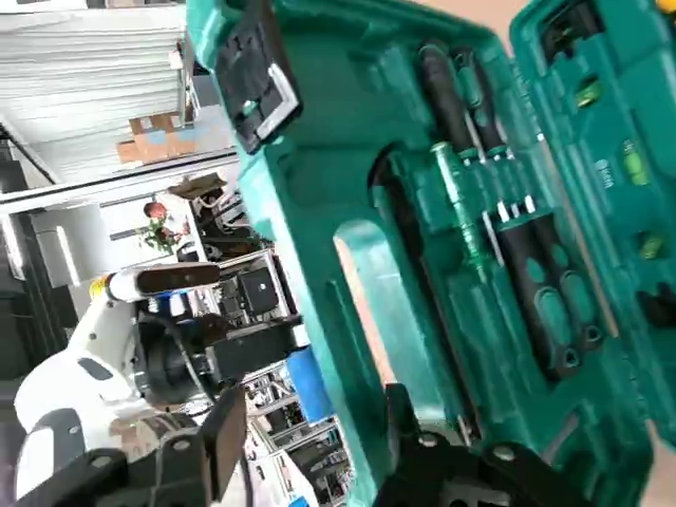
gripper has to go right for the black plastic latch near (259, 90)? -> no
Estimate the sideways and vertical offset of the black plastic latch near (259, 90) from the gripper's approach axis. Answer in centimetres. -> left: 2.1 centimetres, up: 11.5 centimetres
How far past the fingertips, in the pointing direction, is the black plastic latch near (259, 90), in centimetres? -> 0.7 centimetres
